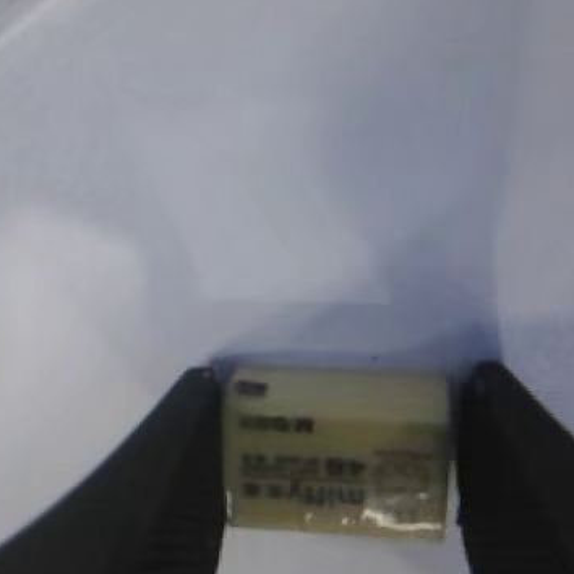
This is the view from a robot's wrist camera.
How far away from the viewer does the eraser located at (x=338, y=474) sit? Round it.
0.11 m
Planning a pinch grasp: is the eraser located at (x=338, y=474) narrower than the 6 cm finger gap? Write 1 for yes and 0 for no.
1
